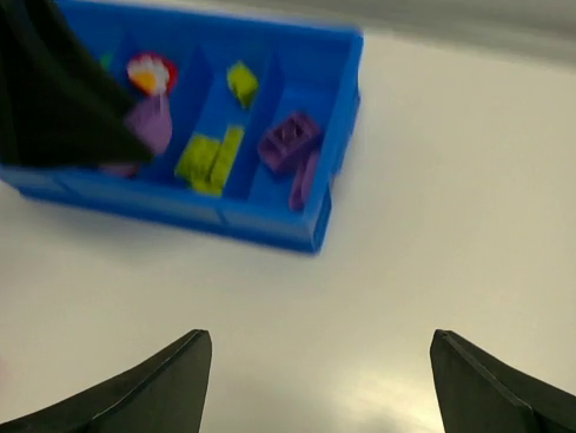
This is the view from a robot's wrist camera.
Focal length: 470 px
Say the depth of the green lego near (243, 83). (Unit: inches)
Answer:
18.5 inches
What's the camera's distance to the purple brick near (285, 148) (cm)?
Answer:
43.5 centimeters
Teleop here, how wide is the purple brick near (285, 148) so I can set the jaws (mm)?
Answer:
41 millimeters
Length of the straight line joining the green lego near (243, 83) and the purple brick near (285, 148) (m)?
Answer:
0.095 meters
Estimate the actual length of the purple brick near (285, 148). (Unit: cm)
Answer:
5.9 centimeters
